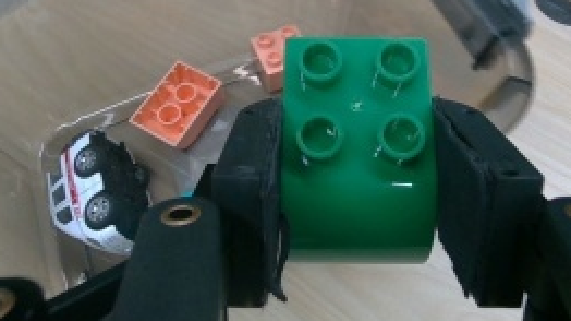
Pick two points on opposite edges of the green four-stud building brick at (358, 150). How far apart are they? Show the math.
True size ≈ 5.0 cm
Opposite edges: (358, 38), (358, 260)
Apparent size = 260 - 38 = 222 px
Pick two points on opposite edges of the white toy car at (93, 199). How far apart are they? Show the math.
True size ≈ 5.5 cm
Opposite edges: (75, 236), (121, 145)
Apparent size = √((121 - 75)² + (236 - 145)²) = 102 px
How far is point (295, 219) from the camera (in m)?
0.094
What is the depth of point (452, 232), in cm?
8.7
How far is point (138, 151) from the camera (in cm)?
28.3
